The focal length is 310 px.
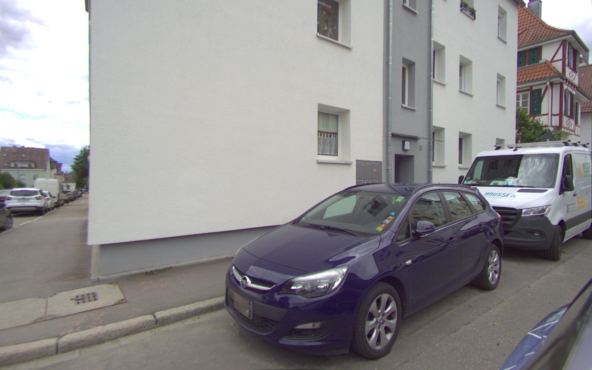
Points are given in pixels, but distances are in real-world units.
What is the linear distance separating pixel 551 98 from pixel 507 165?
16074mm

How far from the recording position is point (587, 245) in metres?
6.97

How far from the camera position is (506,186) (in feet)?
20.9

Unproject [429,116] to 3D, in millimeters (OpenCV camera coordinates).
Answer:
(4377, -1994, 9775)

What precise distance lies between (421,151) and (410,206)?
6.76 metres

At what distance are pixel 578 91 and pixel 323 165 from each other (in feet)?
78.0

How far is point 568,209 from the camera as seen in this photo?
6119 mm

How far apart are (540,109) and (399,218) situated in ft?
68.3

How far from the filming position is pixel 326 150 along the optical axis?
763 centimetres

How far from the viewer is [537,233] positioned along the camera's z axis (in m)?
5.63

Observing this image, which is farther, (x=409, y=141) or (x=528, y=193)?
(x=409, y=141)

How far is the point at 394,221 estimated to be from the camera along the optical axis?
492cm

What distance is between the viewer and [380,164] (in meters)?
8.26

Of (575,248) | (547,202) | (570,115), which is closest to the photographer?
(547,202)

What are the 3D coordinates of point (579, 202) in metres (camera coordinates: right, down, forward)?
(6.20, 0.43, 6.60)

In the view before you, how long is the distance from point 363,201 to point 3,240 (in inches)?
396

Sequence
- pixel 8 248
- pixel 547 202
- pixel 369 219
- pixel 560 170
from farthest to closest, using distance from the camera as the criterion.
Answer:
pixel 8 248 > pixel 560 170 > pixel 547 202 > pixel 369 219

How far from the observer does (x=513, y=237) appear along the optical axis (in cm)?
577

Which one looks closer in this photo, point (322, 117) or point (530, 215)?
point (530, 215)

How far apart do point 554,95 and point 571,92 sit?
2.90 m

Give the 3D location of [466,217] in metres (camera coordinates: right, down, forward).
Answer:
(2.25, 0.45, 3.95)

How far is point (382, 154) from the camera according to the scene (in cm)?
833
